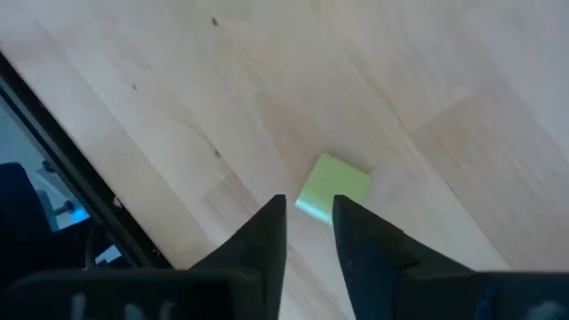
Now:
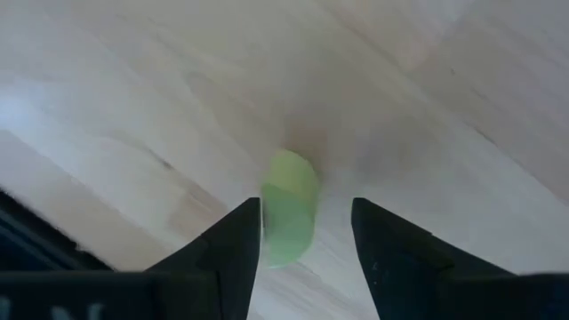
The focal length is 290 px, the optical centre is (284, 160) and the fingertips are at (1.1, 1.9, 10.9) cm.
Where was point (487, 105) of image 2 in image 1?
[459, 171]
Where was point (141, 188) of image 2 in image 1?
[190, 166]
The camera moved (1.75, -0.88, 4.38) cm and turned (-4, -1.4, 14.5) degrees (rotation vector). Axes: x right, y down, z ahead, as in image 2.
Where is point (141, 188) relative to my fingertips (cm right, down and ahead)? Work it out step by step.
Same point in image 1: (190, 166)
Lens distortion: small
With the camera's turn undone = (190, 166) rotated by (4, 1.4, -14.5) degrees = (200, 168)
Disparity in x = 200 - 141 = 59 px
Pixels from centre = 200 - 284 = -84 px
Depth = (focal length × move right - pixels from centre × move ahead) / disparity = (290 × 1.75 - (-84) × 4.38) / 59 = (507.5 - (-367.92)) / 59 = 875.42 / 59 = 14.8 cm
Right of the camera = (x - centre x) × depth / focal length = (141 - 284) × 14.8 / 290 = -7.3 cm
Down from the camera = (y - centre y) × depth / focal length = (188 - 160) × 14.8 / 290 = 1.4 cm
Offset = (right, down, depth) - fingertips = (-7.3, 1.4, 14.8) - (1.1, 1.9, 10.9) = (-8.4, -0.5, 3.9) cm
If I closed now, would that point be between the fingertips? no
